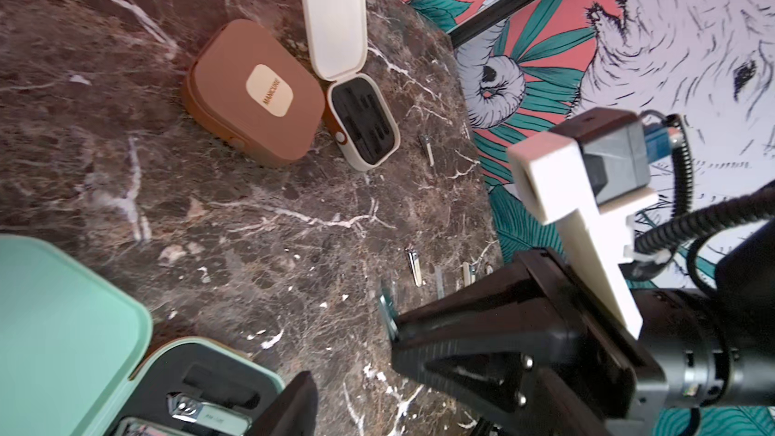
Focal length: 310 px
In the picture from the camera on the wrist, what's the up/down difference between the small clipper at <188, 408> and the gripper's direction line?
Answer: Jog 4.5 inches down.
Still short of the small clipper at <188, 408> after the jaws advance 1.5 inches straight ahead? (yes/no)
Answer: yes
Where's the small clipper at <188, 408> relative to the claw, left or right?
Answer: Looks like left.
